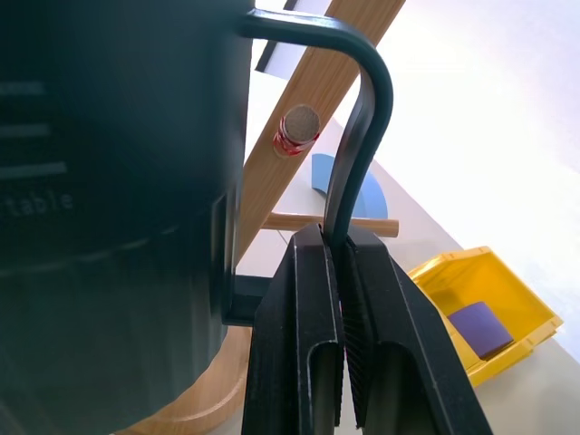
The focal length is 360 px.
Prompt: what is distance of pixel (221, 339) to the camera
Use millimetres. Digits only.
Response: 107

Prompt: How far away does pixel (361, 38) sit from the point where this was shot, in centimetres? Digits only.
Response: 6.2

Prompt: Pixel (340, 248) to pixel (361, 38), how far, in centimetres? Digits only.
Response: 4.4

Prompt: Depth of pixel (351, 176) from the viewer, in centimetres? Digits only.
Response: 7.7

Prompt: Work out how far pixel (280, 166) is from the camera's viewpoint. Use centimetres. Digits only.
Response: 14.5

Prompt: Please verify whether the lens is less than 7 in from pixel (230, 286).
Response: yes

